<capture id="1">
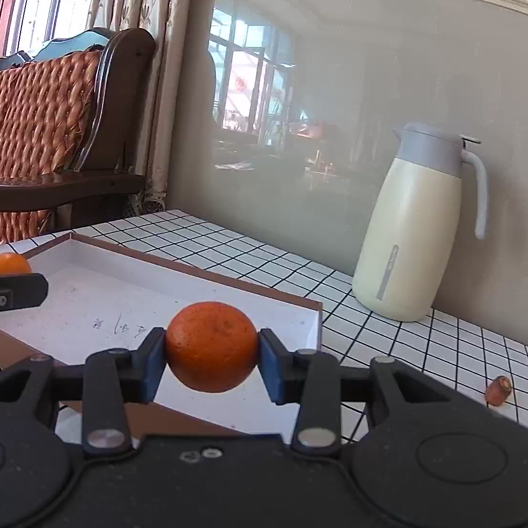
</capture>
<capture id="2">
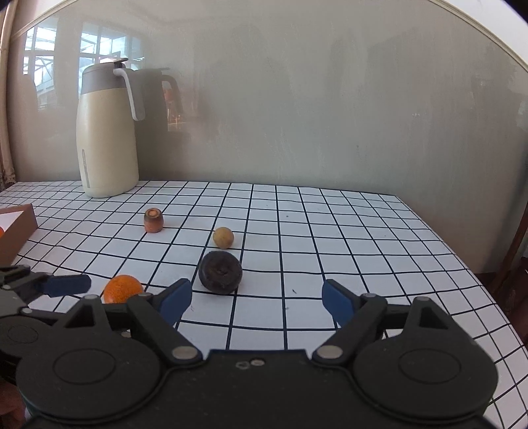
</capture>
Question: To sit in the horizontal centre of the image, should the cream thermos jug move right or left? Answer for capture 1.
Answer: left

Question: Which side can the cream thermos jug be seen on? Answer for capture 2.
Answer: left

